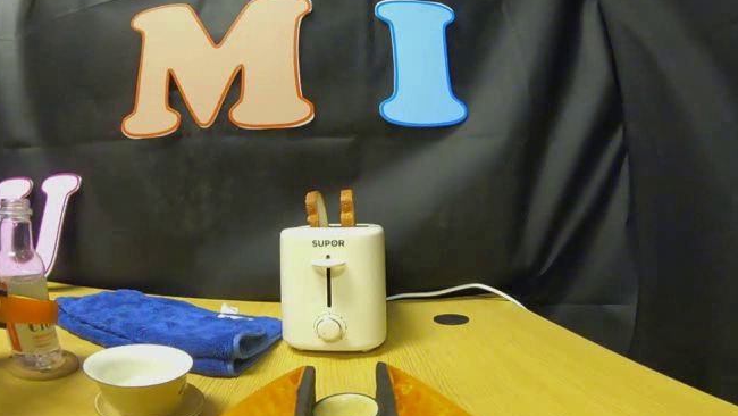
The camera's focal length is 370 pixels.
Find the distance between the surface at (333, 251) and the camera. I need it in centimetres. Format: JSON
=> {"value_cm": 41.5}
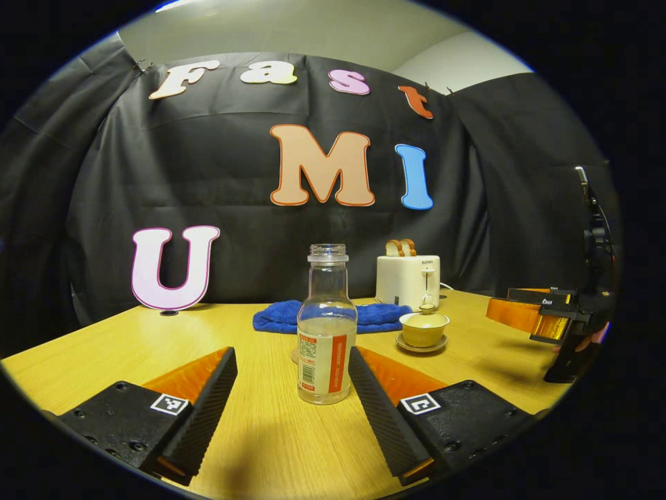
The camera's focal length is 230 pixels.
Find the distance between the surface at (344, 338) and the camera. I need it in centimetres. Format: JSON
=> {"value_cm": 17.8}
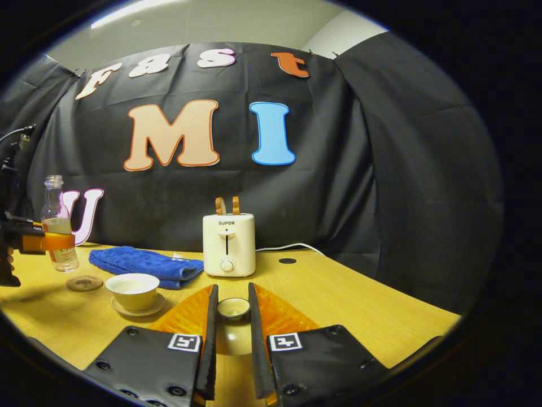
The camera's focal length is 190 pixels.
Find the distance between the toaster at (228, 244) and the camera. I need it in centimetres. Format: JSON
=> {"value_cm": 40.6}
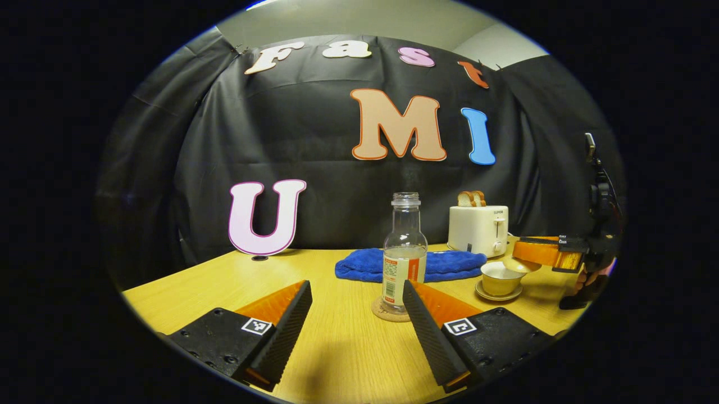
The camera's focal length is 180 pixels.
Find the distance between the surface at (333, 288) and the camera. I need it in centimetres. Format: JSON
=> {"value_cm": 30.8}
